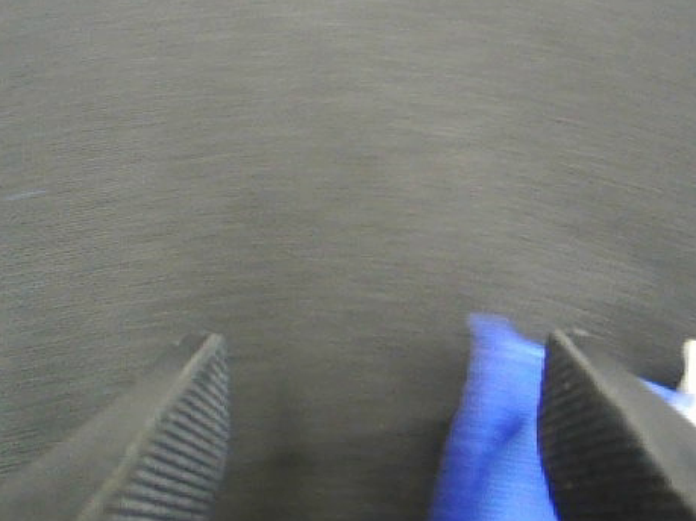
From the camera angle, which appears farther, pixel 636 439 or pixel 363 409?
pixel 363 409

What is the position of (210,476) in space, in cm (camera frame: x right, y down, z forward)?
(-2.0, 3.1, 11.4)

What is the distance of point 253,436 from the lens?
0.222m

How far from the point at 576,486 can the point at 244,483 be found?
0.422ft

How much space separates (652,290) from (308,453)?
12.5 cm

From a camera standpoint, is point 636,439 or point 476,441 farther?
point 476,441

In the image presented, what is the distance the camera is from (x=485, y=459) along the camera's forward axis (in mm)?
218

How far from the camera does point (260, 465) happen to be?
0.715ft

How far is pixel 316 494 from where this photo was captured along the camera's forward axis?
21.4 cm

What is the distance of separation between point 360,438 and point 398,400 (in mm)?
16

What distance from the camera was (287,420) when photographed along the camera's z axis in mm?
225

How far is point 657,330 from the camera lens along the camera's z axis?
0.795ft

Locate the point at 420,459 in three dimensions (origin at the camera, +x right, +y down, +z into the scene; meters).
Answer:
(0.021, 0.056, 0.220)

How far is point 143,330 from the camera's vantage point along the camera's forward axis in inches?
9.44

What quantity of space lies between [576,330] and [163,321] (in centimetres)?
13.2

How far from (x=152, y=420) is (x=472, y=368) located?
0.156 m

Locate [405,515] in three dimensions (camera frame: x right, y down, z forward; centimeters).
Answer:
(1.6, 6.9, 21.1)

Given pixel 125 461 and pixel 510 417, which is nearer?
pixel 125 461

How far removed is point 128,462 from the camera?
83 millimetres

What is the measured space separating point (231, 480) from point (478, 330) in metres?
0.087

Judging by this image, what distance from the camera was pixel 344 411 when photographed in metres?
0.226
